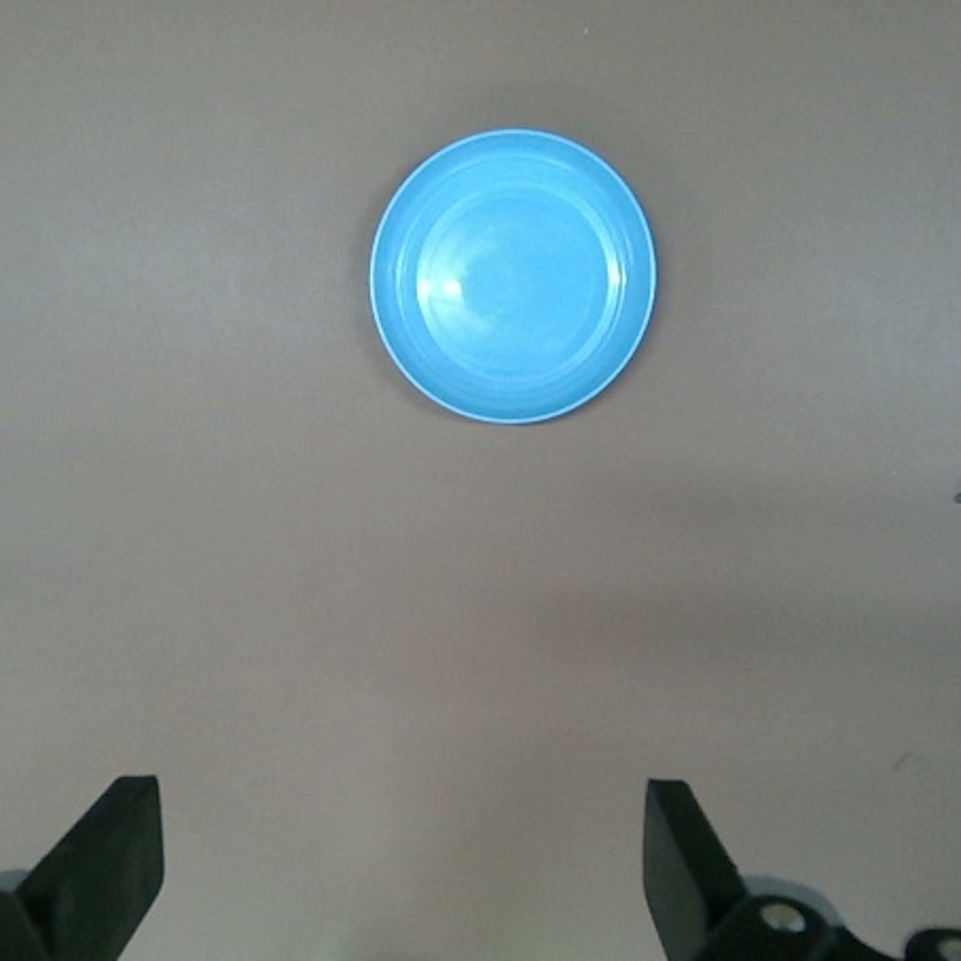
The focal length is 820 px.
true width of the blue plate at (x=515, y=244) = 19.9 centimeters
depth at the blue plate at (x=515, y=244) = 58.6 centimeters
